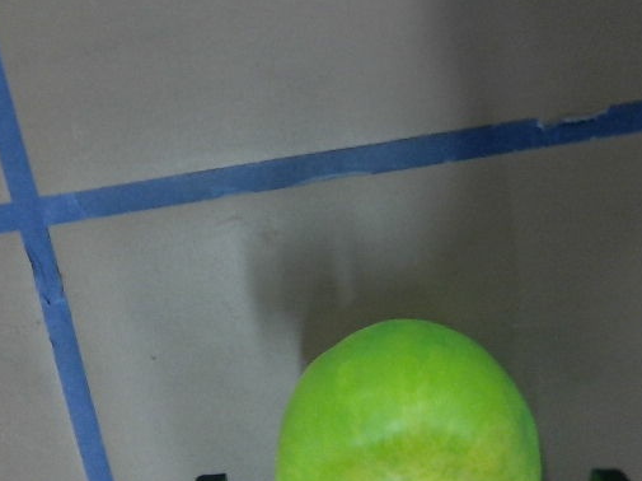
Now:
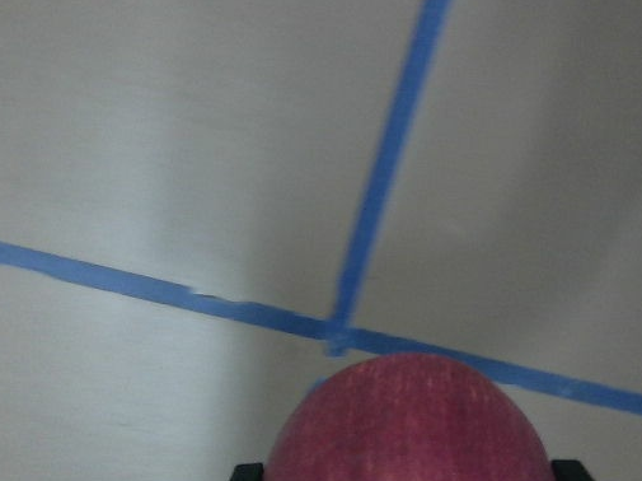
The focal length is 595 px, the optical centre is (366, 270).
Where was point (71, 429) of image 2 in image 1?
hidden
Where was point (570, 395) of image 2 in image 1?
out of view
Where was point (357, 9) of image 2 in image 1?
out of view
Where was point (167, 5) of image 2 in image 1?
out of view
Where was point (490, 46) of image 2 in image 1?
out of view
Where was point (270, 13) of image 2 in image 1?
out of view
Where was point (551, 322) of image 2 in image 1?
out of view
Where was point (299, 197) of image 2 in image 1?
out of view
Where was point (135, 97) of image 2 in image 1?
out of view
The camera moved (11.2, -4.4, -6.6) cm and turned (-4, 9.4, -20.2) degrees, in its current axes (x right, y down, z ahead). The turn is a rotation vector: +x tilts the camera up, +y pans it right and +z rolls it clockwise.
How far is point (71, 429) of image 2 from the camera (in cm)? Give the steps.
In image 1: hidden, so can't triangulate
Depth by eye ≈ 28.4 cm
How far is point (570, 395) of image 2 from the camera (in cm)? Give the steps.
In image 1: out of view, so can't triangulate
Depth by eye ≈ 28.3 cm
